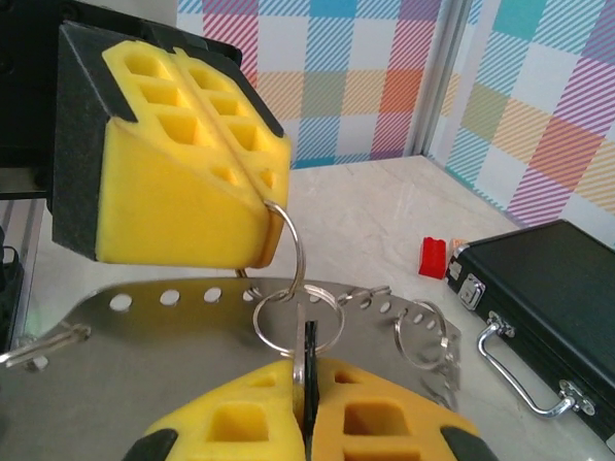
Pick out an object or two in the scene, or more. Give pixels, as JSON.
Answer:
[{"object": "keyring", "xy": [259, 326]}, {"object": "small split ring", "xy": [331, 315]}]

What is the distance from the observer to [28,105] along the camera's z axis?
4.40 inches

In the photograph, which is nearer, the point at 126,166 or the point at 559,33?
the point at 126,166

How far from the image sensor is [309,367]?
0.08 metres

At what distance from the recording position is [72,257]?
506mm

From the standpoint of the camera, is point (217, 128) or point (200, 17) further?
point (200, 17)

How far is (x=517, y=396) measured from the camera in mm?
409

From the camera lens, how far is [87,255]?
96 mm

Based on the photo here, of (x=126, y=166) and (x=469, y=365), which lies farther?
(x=469, y=365)

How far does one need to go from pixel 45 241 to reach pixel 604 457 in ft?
2.17

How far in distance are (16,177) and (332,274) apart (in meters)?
0.43

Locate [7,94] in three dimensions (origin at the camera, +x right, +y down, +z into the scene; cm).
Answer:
(-8.1, -3.7, 10.7)

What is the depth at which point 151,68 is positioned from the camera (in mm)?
104

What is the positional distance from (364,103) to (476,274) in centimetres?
45.7

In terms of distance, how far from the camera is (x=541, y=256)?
1.631ft

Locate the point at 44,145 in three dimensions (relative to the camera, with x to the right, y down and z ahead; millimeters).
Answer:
(-80, -26, 121)

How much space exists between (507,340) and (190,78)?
458mm

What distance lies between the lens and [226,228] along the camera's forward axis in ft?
0.28
